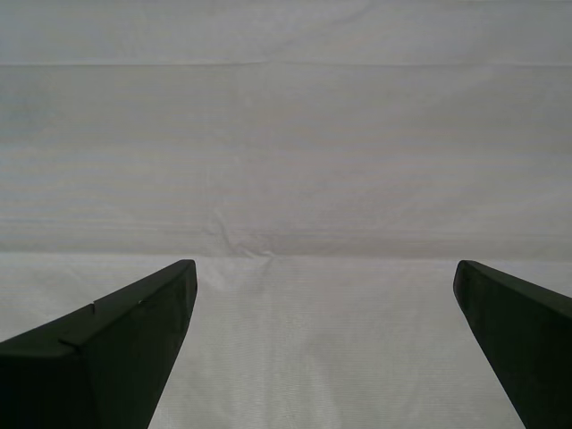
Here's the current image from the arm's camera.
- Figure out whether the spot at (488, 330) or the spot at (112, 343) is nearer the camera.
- The spot at (112, 343).
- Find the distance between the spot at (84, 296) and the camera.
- 27.9 cm.
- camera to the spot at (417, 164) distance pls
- 29.0 cm.
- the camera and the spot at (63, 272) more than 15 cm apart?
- Yes.
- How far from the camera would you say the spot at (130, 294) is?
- 7.8 cm.
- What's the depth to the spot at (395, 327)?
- 26.8 cm.
